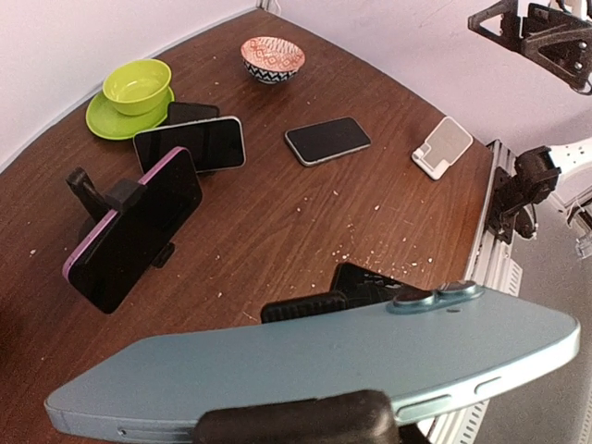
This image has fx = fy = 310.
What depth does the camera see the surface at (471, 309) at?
Roughly 8.7 cm

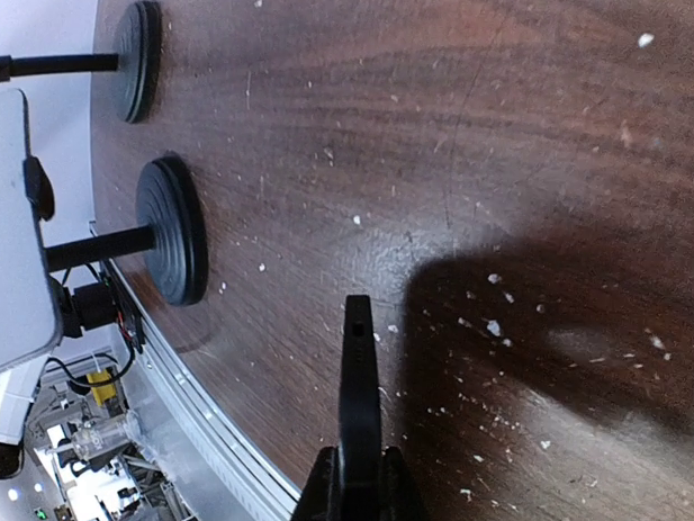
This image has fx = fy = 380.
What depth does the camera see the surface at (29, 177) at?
Roughly 12.9 cm

